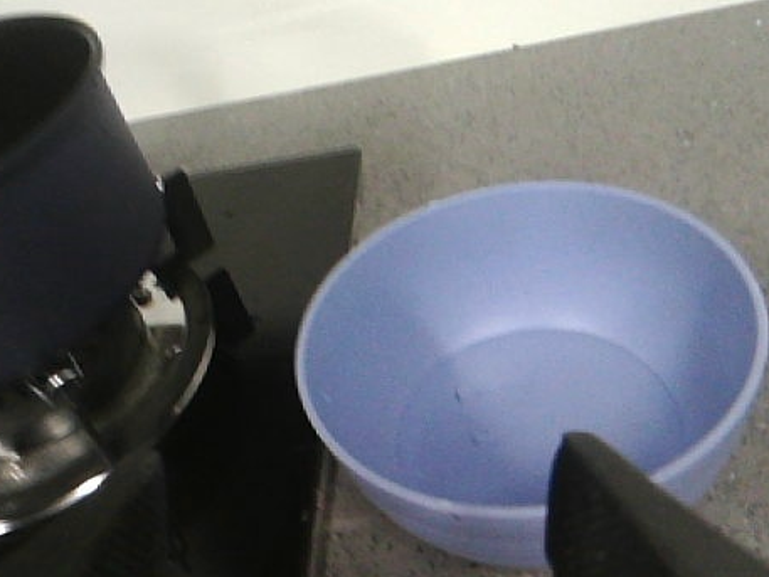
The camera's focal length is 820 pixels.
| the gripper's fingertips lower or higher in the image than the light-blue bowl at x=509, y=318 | lower |
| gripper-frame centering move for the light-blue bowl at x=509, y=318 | right 6.4 cm, down 6.5 cm |
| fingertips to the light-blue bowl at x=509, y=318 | 23.2 cm |
